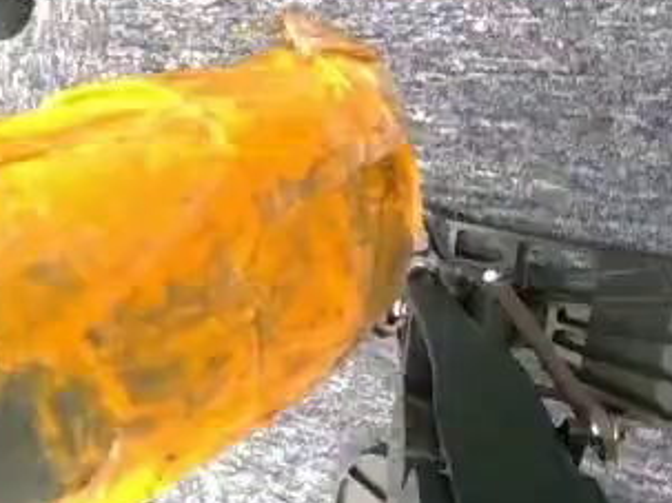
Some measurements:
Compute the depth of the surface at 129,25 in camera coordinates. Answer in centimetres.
67.4
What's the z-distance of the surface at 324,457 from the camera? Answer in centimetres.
67.1
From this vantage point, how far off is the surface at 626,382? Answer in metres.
0.556
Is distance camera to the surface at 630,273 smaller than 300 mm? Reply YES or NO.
NO
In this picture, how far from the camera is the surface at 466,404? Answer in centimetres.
37.6
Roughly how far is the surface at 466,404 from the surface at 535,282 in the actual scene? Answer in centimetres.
20.2
